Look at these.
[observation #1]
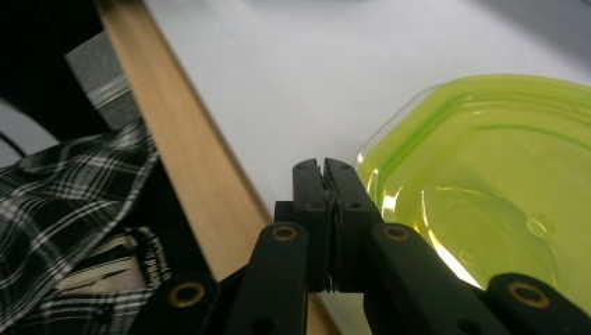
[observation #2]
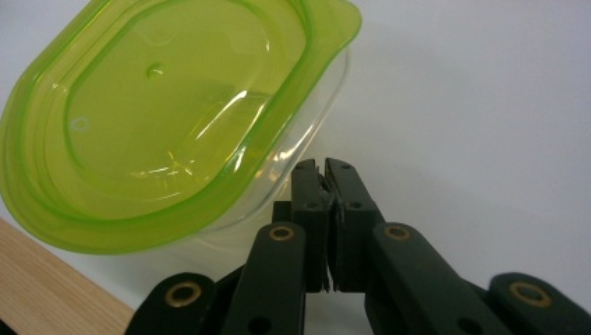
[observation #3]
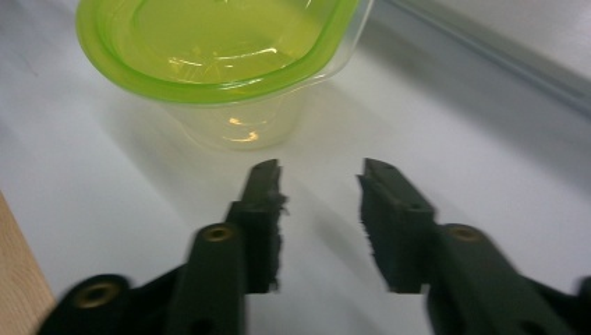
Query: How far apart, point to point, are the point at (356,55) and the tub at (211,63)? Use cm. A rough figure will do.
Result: 8
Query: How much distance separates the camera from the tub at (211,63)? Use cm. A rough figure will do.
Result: 17
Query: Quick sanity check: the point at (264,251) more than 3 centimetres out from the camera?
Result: yep
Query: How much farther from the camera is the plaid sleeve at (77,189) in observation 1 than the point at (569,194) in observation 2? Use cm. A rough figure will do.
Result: 13
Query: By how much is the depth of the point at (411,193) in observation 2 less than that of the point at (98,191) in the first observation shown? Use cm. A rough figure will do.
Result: 12
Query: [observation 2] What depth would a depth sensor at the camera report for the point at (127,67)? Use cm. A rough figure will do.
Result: 18
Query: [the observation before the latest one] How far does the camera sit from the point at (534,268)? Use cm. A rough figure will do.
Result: 12
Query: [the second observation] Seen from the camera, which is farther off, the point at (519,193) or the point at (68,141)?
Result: point at (68,141)
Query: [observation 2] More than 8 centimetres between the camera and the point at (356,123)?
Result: yep
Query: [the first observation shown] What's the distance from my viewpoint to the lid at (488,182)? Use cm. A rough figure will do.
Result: 14
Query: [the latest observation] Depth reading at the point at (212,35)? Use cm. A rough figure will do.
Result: 18
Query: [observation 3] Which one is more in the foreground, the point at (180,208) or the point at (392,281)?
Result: point at (392,281)
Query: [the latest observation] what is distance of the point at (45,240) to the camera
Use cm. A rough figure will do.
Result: 14
